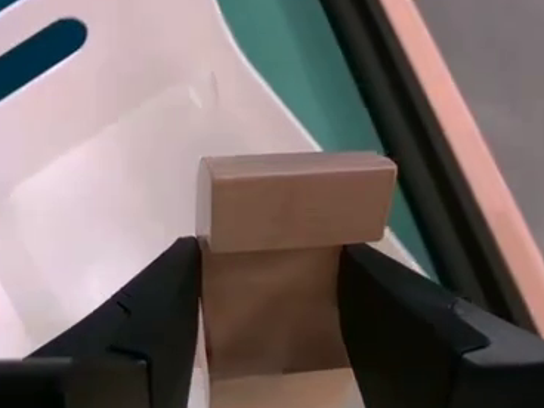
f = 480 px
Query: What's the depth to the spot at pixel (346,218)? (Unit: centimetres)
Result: Depth: 9.5 centimetres.
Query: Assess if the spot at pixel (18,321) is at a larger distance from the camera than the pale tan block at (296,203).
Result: Yes
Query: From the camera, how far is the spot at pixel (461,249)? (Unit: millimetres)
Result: Roughly 189 millimetres from the viewpoint.
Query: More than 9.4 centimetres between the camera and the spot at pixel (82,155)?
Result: Yes
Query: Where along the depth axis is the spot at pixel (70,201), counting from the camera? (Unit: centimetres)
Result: Maybe 20.7 centimetres.
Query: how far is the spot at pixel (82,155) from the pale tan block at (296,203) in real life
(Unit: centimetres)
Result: Straight line: 15.1 centimetres.
